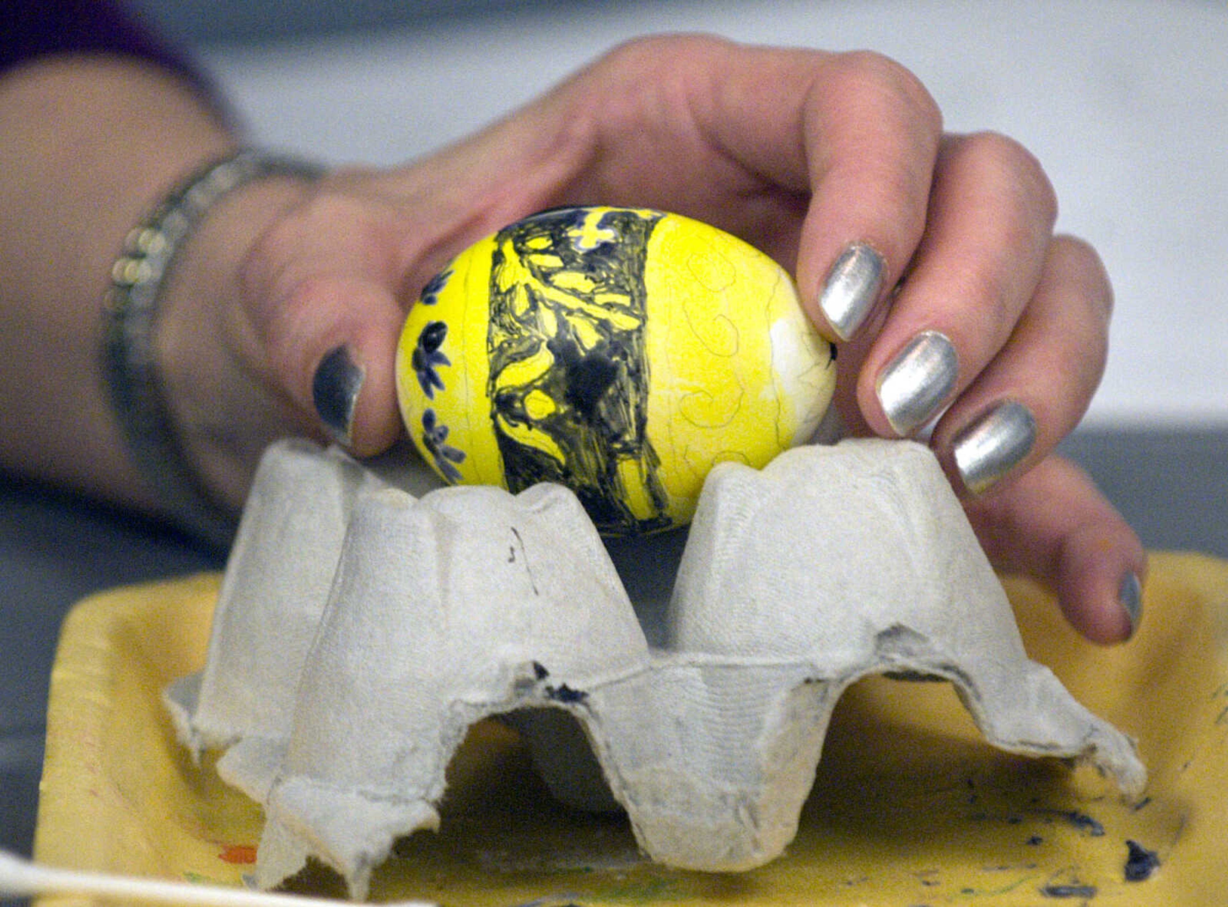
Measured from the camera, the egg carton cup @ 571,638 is 22.9 cm away.
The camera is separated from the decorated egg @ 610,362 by 24.7 cm.
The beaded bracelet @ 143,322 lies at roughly 37.2 cm from the camera.
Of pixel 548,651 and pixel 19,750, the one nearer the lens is pixel 548,651.
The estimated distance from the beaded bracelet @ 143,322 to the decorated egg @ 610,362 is 15.2 cm.
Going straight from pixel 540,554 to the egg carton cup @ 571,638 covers 1.1 cm.
